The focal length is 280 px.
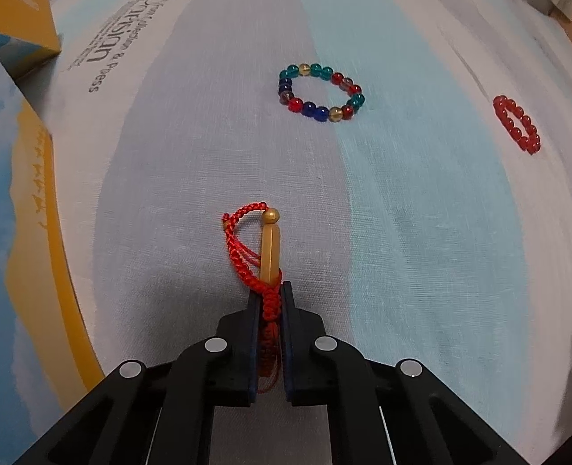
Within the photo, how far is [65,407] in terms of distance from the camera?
0.217 feet

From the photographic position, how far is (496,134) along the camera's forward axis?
0.633 ft

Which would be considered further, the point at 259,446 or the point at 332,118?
the point at 332,118

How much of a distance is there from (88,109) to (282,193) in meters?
0.181

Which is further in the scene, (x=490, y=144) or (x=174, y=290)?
(x=490, y=144)

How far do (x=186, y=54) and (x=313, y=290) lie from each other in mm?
221

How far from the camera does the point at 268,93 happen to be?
0.590 feet

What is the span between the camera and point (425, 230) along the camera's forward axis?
0.152 meters

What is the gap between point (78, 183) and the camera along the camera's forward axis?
0.144 metres

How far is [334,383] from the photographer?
0.063 m

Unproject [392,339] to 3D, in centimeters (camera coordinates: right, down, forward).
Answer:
(5.7, 5.7, 13.1)

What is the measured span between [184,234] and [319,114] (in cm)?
11.5

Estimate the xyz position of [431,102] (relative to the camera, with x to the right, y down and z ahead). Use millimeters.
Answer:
(128, -112, 195)

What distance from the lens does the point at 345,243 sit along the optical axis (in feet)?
0.477

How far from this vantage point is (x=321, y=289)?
136 mm

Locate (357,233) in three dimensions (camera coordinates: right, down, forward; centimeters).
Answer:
(3.9, 0.1, 14.8)

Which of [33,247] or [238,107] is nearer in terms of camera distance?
[33,247]

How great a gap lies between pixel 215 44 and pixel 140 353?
0.825ft

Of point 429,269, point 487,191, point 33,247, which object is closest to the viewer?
point 33,247

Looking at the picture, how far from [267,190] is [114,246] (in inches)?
3.69

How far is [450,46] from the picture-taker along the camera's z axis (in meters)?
0.253

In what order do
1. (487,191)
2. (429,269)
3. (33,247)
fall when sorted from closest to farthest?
(33,247) → (429,269) → (487,191)

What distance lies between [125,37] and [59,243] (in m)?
0.249
